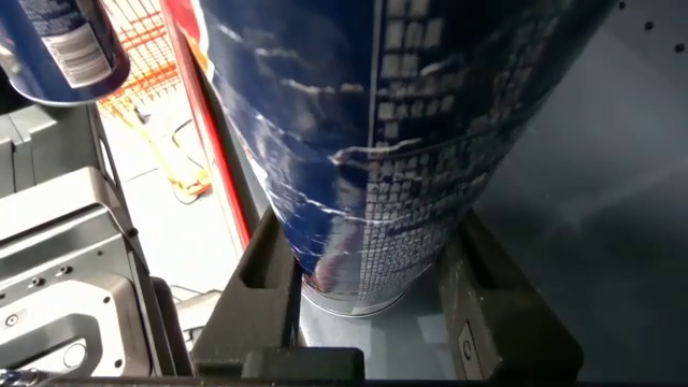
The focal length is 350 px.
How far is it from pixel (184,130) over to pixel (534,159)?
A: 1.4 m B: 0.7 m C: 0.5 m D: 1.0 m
A: 1.4 m
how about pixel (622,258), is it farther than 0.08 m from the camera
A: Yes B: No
A: Yes
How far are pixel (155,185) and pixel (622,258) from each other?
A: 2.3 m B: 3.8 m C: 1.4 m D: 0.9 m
C: 1.4 m
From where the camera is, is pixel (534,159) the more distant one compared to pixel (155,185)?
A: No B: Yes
A: No
